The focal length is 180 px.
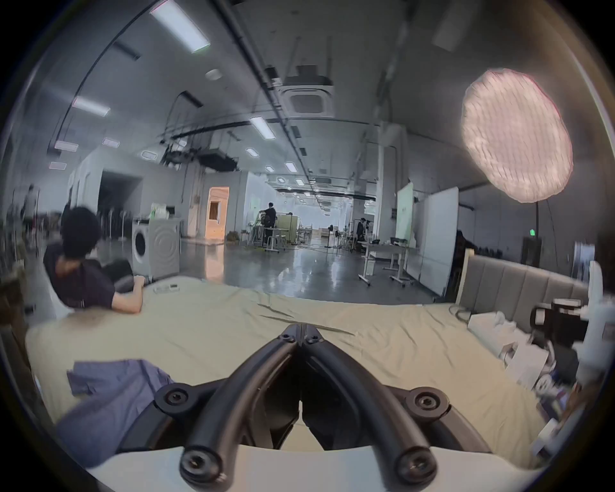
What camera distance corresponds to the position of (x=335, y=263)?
476.7 cm

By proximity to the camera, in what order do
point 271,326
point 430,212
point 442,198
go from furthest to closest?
point 430,212 > point 442,198 > point 271,326

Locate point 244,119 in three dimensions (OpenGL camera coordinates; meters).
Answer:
(-1.851, 3.712, -4.279)

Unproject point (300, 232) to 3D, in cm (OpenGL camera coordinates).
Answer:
(-27.4, 54.5, -681.4)

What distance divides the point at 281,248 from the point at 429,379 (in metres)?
5.971

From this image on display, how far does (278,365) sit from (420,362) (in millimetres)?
652

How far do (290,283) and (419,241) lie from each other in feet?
9.408

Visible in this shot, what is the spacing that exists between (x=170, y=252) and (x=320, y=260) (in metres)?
3.672

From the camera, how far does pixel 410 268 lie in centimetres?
381.3

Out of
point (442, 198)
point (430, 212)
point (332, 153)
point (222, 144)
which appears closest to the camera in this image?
point (442, 198)

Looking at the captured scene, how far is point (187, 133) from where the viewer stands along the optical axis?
14.396ft

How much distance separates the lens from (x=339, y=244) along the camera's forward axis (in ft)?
21.851

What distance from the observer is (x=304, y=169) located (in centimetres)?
735.3

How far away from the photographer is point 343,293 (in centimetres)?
260.7

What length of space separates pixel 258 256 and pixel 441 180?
740.8cm

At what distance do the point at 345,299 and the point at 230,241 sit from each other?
560.2 cm

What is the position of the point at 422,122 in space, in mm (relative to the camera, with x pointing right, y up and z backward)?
(3692, 3994, -4150)

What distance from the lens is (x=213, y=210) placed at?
22.774 ft

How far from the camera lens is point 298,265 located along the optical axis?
4.195m

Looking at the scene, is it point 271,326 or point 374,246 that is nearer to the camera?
point 271,326

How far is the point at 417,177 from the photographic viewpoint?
5785 mm

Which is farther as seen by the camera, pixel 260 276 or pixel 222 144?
pixel 222 144

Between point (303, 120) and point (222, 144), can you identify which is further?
point (222, 144)
